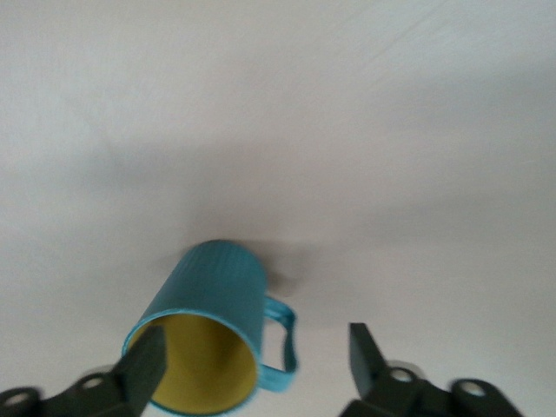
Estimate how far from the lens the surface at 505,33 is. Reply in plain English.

The surface at 505,33 appears at a camera distance of 21.8 centimetres.

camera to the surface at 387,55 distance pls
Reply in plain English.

The z-distance from the camera to the surface at 387,55 is 22.6 centimetres.

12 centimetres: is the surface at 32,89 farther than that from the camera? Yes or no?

Yes.

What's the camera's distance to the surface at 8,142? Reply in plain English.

From the lens, the surface at 8,142 is about 25.1 centimetres away.

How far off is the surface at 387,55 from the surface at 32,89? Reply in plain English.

The real-world distance between the surface at 32,89 and the surface at 387,55 is approximately 25.1 centimetres.

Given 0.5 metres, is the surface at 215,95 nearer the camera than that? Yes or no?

Yes.

